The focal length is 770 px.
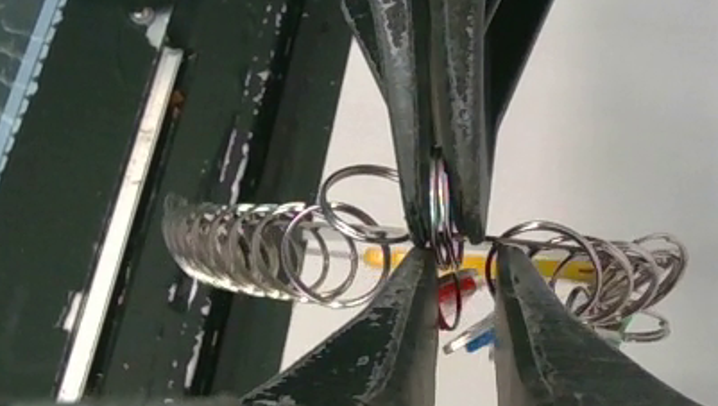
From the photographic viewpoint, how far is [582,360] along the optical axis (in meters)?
0.090

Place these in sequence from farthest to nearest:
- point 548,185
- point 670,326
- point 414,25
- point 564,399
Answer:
point 548,185, point 670,326, point 414,25, point 564,399

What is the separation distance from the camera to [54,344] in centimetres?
39.5

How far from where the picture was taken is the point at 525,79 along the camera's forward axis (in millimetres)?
430

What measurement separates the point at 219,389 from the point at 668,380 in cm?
22.6

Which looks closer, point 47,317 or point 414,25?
point 414,25

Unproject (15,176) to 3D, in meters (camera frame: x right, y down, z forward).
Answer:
(-0.172, -0.014, 0.420)

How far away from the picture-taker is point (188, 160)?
16.62 inches

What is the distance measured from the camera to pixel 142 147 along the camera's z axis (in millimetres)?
423

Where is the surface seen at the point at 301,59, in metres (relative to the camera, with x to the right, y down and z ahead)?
(-0.030, -0.081, 0.442)

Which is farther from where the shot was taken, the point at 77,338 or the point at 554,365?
the point at 77,338

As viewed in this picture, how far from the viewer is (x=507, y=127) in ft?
1.386

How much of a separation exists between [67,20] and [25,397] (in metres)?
0.199

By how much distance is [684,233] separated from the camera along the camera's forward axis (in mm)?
401

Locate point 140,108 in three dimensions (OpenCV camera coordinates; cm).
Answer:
(-11.3, -5.1, 42.9)

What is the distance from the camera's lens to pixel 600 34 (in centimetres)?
43.7

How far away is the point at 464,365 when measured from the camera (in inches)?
15.27

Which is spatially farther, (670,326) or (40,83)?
(40,83)

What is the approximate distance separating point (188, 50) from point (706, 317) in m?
0.316

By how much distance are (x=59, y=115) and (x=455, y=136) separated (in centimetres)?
34.4

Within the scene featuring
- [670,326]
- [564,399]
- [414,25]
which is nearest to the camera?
[564,399]

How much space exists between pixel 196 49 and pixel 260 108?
0.163 feet

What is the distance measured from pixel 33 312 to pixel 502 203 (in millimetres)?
239
